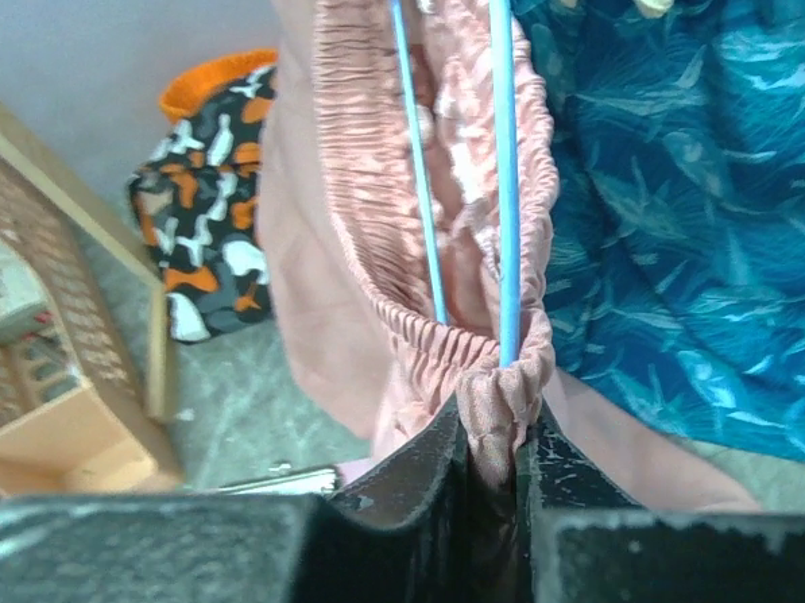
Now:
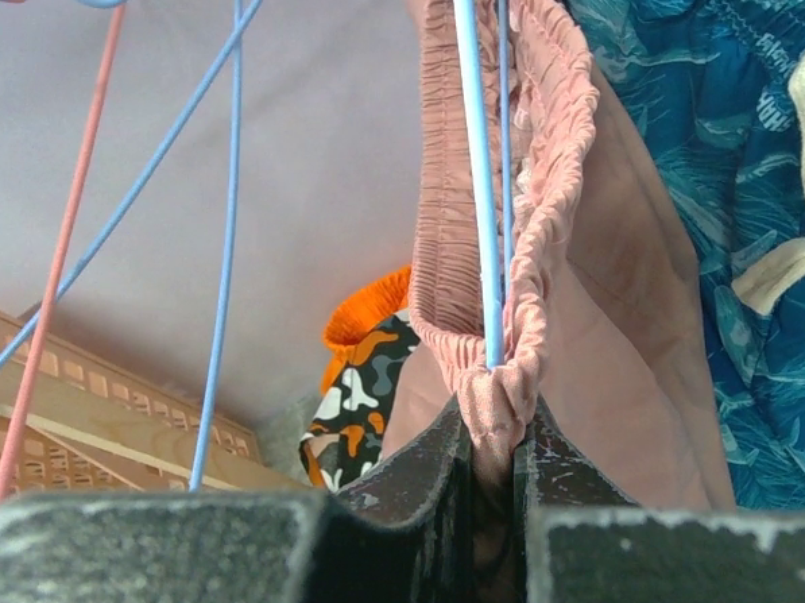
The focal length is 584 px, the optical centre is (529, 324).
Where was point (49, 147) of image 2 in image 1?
out of view
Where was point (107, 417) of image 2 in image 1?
out of view
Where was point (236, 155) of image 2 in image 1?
out of view
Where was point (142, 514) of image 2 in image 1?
on the gripper
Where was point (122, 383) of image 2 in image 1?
out of view
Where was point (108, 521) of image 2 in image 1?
on the gripper
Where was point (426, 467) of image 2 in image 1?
on the gripper
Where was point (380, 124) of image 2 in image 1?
out of view
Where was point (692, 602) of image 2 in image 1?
on the gripper
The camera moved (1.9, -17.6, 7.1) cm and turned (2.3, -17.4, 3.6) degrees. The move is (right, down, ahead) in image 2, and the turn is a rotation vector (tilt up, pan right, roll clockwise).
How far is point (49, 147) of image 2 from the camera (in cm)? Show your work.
Same point in image 1: out of view, so can't triangulate
Depth by eye ≈ 37.0 cm
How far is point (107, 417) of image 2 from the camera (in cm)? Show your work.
Same point in image 1: out of view, so can't triangulate
Depth by eye ≈ 33.8 cm
